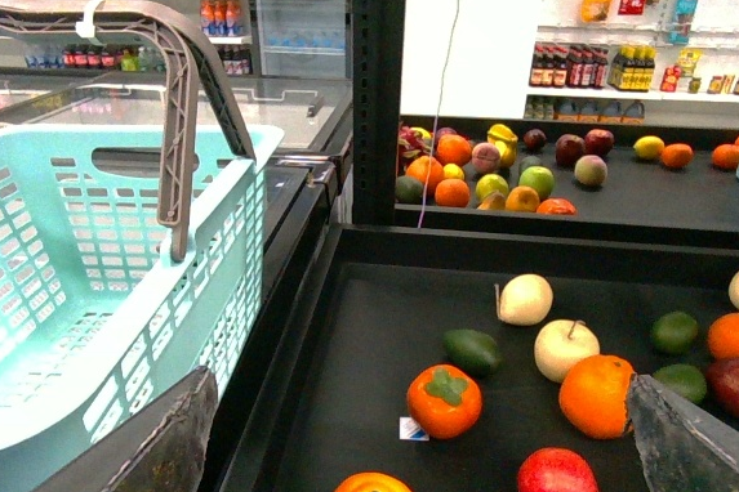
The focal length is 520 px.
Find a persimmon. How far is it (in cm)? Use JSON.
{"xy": [443, 399], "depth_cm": 58.4}
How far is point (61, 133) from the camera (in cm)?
47.1
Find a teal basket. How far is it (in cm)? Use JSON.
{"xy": [78, 289], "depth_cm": 54.3}
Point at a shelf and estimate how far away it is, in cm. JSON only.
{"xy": [348, 340], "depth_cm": 76.7}
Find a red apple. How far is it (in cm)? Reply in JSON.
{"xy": [557, 491], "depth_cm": 48.5}
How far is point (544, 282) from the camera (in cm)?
78.4
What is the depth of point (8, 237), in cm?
46.5
